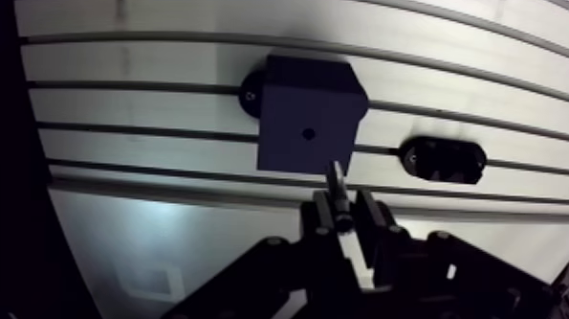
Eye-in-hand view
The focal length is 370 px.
### How much more remote from the camera is the surface at (x=155, y=259) than the surface at (x=88, y=98)? Use a full sentence.
Measured from the camera, the surface at (x=155, y=259) sits behind the surface at (x=88, y=98) by 117 millimeters.

### Compute the norm of the vector from the surface at (x=155, y=259) to the surface at (x=89, y=156). Use a full sentence.
The actual distance between the surface at (x=155, y=259) and the surface at (x=89, y=156) is close to 163 millimeters.

### Give the depth of the surface at (x=312, y=3) relative to the camera. Use a full sentence.
By my estimate, the surface at (x=312, y=3) is 287 millimeters from the camera.

### What's the distance to the surface at (x=499, y=134) from the camera position? Use a full sentence.
In this image, the depth of the surface at (x=499, y=134) is roughly 357 millimeters.

### how far away is the surface at (x=89, y=156) from the camera in this shot
Use a full sentence.
In this image, the depth of the surface at (x=89, y=156) is roughly 370 millimeters.

### Looking at this photo, what's the depth of the surface at (x=421, y=103)? Use a full sentence.
The distance from the camera to the surface at (x=421, y=103) is 339 millimeters.

